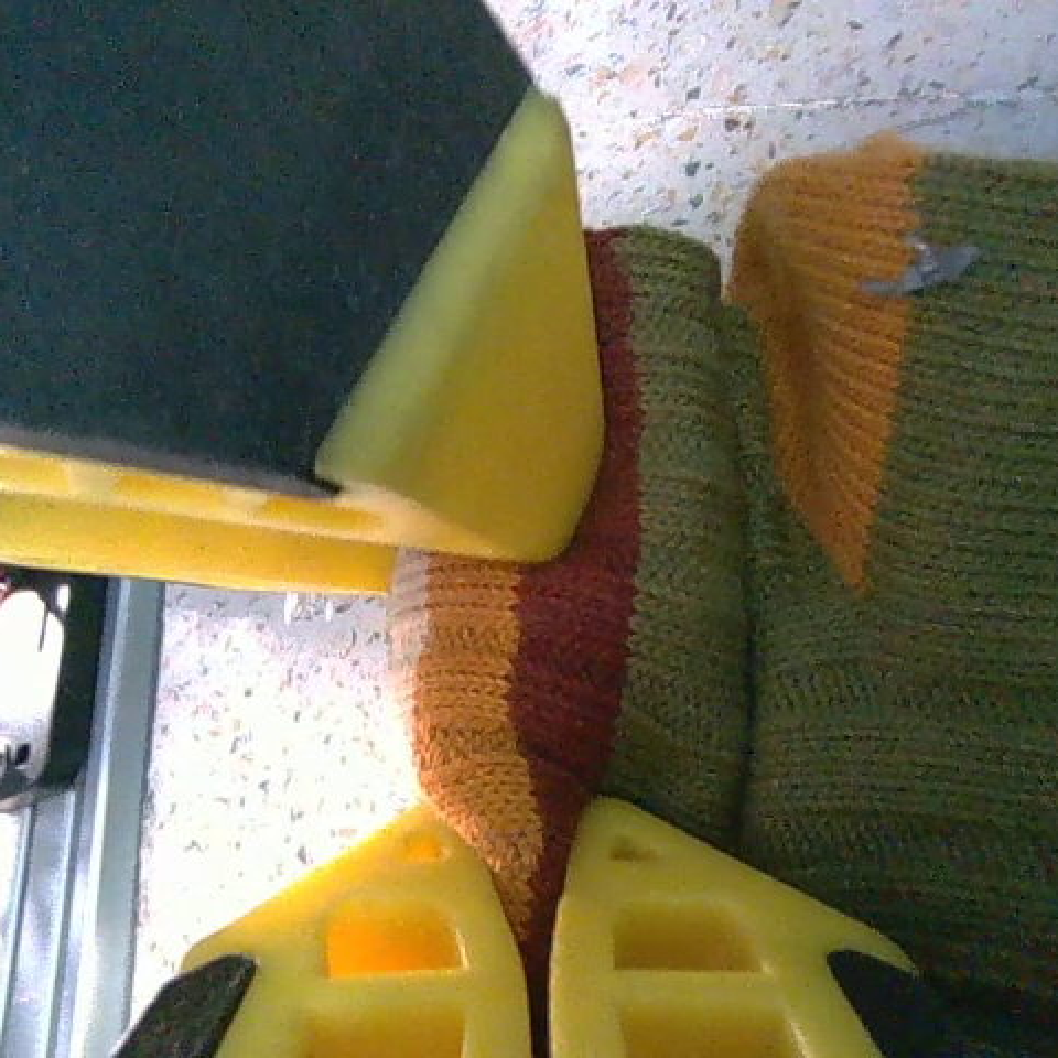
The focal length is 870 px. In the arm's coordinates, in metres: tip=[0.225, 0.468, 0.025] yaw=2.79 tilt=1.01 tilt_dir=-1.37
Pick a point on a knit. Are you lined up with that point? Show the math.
Knit: pixel (882, 618)
Spot straight below the gripper: (650, 855)
Error right in the picture ≈ 0.037 m
Error up in the picture ≈ 0.022 m
Picture right, in the arm's axes = (cos(yaw), sin(yaw)) = (cos(2.79), sin(2.79)) = (-0.939, 0.344)
Picture up, in the arm's axes = (-sin(yaw), cos(yaw)) = (-0.344, -0.939)
Move = error right × picture right + error up × picture up = 0.037 × (-0.939, 0.344) + 0.022 × (-0.344, -0.939) = (-0.042, -0.008) m
Goal = tip + move = (0.225, 0.468) + (-0.042, -0.008) = (0.183, 0.460) m
Distance to move = √((-0.042)² + (-0.008)²) = 0.043 m
Lined up (within 0.02 m)? 0.043 ≥ 0.02, so no
